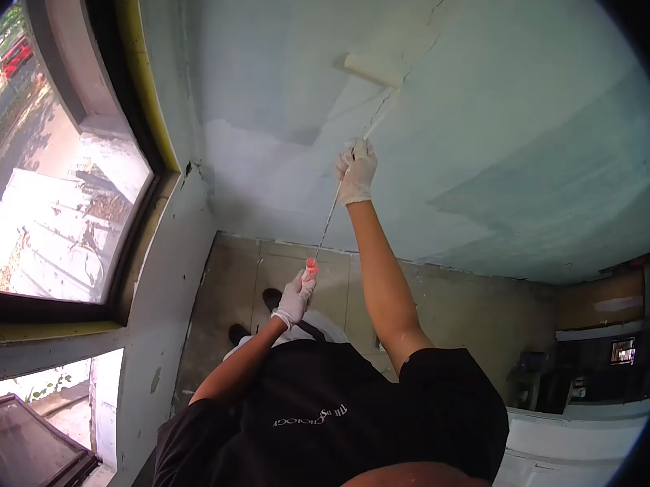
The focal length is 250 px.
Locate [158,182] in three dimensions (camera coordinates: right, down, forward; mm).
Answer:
(-502, -191, 621)

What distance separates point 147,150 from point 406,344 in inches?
28.55

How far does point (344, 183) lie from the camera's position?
45.8cm

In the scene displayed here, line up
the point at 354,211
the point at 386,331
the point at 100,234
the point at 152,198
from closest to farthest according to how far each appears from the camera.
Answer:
the point at 386,331
the point at 354,211
the point at 152,198
the point at 100,234

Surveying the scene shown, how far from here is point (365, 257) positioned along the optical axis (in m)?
0.462

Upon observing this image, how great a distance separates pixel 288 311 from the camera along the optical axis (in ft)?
1.746

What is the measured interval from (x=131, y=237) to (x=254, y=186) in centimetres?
49.9

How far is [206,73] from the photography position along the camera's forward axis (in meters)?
0.403

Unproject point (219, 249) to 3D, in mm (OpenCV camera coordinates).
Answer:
(-633, 35, 1407)

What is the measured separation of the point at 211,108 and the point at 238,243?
1.046m

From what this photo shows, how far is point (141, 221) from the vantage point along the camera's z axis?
58.1cm

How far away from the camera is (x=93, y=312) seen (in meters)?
0.413

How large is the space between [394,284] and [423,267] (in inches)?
67.00

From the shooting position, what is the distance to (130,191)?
1.016 metres

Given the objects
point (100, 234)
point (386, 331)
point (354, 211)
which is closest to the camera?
point (386, 331)

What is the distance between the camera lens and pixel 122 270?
0.521 meters

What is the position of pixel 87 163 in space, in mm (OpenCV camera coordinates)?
(-1623, -575, 1066)

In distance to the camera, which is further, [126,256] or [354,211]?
[126,256]

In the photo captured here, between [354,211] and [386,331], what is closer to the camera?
[386,331]

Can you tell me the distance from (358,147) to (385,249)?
201 mm

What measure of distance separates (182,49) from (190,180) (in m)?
0.500

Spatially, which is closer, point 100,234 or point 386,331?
point 386,331

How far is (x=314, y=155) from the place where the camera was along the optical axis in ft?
2.347
